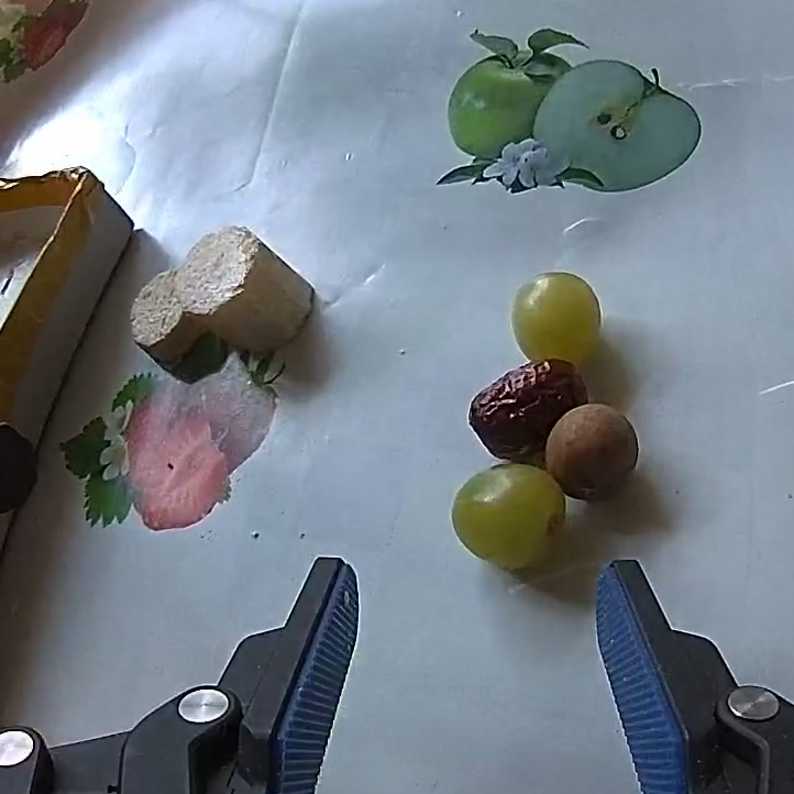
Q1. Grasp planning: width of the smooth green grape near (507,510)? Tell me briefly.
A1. The physical width of the smooth green grape near (507,510) comes out to 2.4 cm.

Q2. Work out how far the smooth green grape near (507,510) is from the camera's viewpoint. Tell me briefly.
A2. Measured from the camera, the smooth green grape near (507,510) is 14.7 cm away.

